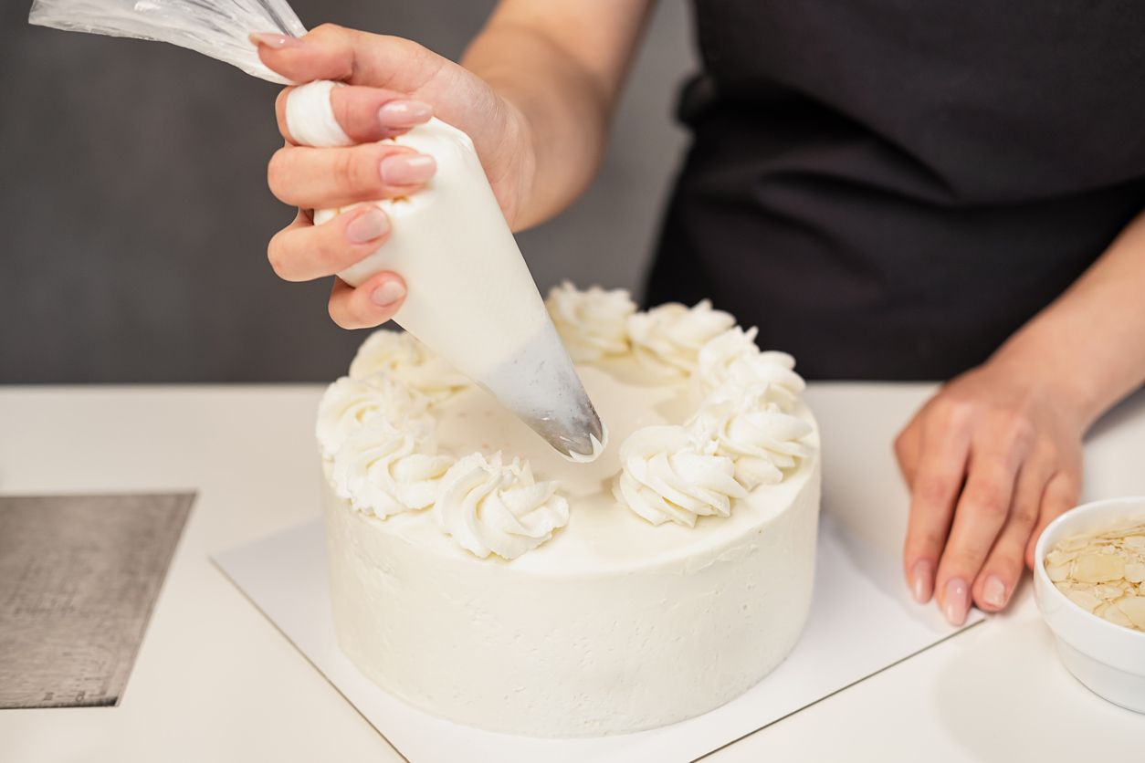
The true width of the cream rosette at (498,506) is 4.4 centimeters.
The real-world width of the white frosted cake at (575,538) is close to 17.2 centimeters.
